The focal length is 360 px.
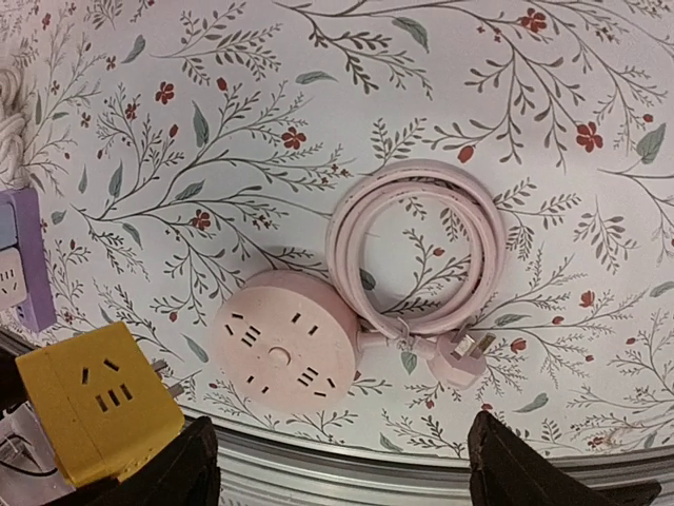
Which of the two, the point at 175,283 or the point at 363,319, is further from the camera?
the point at 175,283

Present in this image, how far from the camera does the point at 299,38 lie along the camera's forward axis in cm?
19.0

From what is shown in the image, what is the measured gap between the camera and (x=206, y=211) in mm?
237

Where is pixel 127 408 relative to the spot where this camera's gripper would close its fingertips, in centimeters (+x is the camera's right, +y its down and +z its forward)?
(-8.7, 1.2, 2.7)

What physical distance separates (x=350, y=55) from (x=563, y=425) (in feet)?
1.026

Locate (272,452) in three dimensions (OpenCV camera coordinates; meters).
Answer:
(-0.064, 0.193, 0.305)

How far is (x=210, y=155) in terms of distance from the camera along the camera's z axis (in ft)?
0.736

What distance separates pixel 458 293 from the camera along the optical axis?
209 mm

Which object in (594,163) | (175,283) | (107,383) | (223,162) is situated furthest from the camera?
(175,283)

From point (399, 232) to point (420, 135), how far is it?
59 mm

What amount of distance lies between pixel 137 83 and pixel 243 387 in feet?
0.781

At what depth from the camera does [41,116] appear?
0.815ft

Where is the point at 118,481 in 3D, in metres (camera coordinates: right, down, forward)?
(-0.096, 0.100, 0.114)

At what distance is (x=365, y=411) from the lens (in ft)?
0.852

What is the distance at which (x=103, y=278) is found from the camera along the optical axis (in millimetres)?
281

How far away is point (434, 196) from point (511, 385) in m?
0.150

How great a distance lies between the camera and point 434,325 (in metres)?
0.208

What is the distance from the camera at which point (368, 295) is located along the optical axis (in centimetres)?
23.1

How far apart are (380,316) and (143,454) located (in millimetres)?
149

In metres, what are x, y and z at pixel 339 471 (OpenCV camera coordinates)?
(0.001, 0.205, 0.292)

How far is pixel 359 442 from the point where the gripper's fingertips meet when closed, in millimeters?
208

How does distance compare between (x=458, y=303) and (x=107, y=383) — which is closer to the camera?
(x=107, y=383)

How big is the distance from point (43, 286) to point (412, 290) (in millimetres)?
376

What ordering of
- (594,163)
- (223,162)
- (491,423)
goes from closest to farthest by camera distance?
(491,423) < (594,163) < (223,162)

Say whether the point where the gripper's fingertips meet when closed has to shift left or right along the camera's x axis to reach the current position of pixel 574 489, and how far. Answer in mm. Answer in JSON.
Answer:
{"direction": "right", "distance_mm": 46}

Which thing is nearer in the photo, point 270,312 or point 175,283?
point 270,312

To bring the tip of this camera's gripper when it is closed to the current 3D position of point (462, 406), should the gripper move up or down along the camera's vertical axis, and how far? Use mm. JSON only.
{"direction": "down", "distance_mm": 63}
